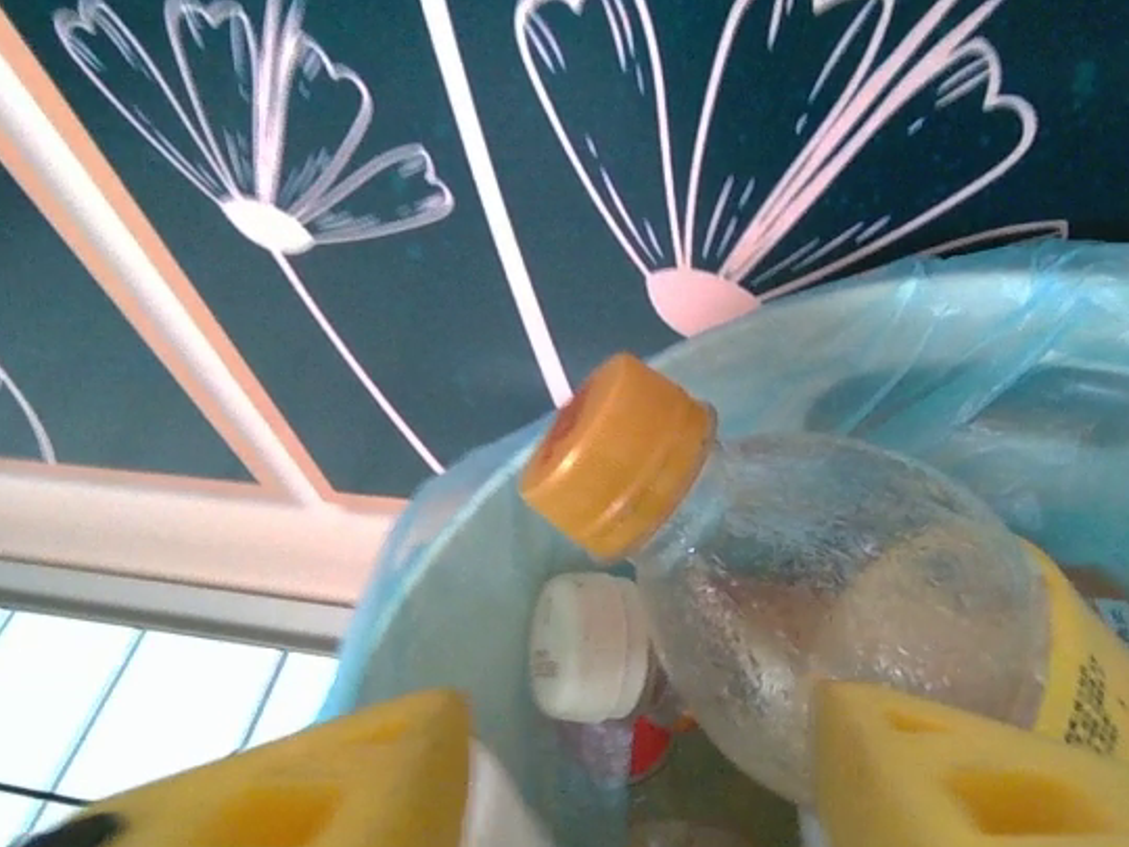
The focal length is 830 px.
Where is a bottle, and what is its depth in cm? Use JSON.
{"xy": [801, 559], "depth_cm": 13.1}
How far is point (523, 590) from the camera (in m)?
0.179
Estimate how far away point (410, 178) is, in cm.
24.7
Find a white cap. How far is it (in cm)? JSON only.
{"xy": [588, 632], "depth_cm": 17.4}
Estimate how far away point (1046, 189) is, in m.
0.210
